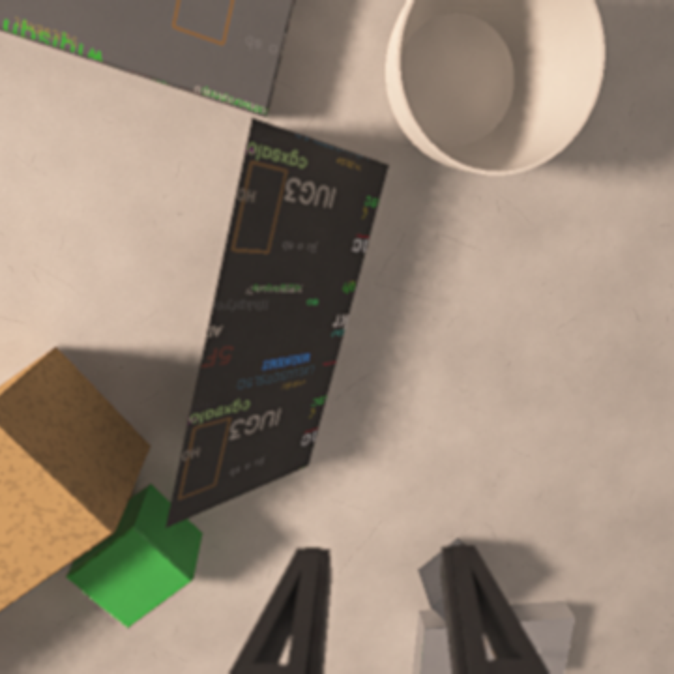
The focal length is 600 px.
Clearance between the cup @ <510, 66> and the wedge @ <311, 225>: 1.8 centimeters
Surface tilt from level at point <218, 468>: 49°
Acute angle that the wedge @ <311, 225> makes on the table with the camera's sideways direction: 76°
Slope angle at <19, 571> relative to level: 0°
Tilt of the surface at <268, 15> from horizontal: 0°
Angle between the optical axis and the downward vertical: 17°
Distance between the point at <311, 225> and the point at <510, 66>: 11.6 centimeters
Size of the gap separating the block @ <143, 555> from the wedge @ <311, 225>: 2.7 centimeters
